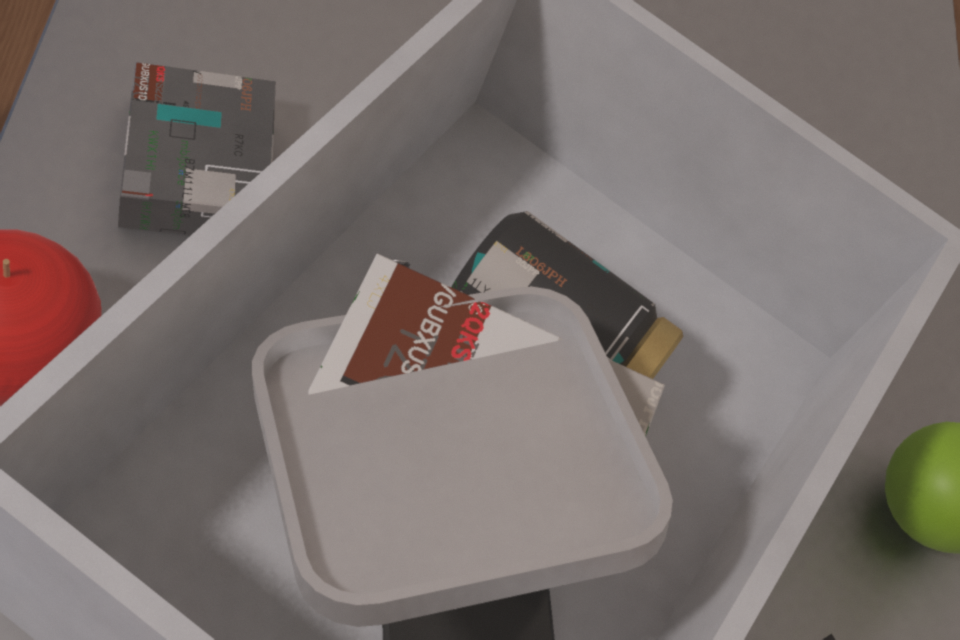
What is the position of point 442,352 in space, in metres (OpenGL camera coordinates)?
(-0.015, -0.013, -0.551)

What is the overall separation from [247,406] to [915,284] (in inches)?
12.46

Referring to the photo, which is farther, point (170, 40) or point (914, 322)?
point (170, 40)

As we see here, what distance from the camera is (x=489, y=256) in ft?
2.04

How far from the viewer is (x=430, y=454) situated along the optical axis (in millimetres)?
516

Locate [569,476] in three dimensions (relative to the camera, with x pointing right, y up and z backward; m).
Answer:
(0.034, -0.059, -0.511)

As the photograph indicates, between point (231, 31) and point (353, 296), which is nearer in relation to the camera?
point (353, 296)

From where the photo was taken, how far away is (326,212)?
24.96 inches

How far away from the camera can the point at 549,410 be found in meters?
0.54

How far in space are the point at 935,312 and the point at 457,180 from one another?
28.5cm

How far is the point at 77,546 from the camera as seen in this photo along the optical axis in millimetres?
451

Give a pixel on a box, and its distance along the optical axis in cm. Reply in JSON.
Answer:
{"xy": [191, 145], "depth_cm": 65.8}

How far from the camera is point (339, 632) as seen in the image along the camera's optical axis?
0.58 m

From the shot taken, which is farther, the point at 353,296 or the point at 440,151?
the point at 440,151

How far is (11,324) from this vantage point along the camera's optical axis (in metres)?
0.54

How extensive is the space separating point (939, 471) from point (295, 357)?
0.32 meters

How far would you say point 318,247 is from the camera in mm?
663

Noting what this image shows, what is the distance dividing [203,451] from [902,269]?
34.6cm
